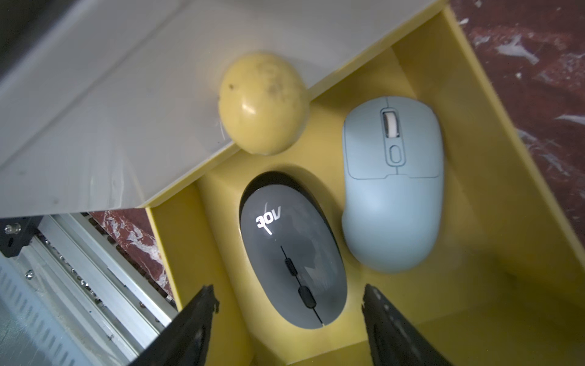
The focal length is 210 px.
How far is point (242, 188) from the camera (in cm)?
18.1
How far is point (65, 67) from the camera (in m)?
0.043
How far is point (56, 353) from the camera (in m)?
0.215
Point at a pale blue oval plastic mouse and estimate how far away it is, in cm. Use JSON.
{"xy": [393, 142], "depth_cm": 12.1}
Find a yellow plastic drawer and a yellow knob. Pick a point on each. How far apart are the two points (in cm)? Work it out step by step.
Yellow plastic drawer: pixel (492, 298), depth ~ 13.7 cm
Yellow knob: pixel (263, 103), depth ~ 5.3 cm
Difference across the image ~ 17.1 cm
Depth difference = 13.7 - 5.3 = 8.4 cm
Straight-line distance = sqrt(difference across the image**2 + depth difference**2) = sqrt(17.1**2 + 8.4**2) = 19.1 cm
